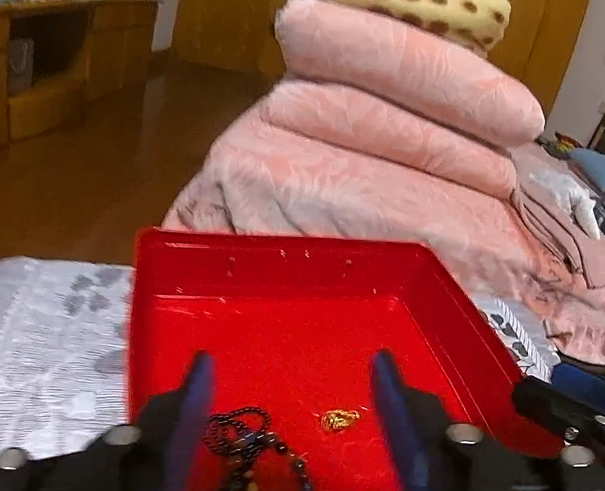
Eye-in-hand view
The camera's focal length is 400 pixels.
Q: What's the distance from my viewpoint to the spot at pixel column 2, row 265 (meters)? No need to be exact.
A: 0.3
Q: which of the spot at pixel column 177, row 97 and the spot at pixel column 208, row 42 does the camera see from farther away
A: spot at pixel column 208, row 42
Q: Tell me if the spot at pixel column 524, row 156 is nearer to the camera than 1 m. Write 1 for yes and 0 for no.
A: 0
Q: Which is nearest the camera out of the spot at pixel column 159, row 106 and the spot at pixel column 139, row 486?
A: spot at pixel column 139, row 486
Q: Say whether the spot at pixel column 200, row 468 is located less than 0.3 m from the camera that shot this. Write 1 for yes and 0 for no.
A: 1
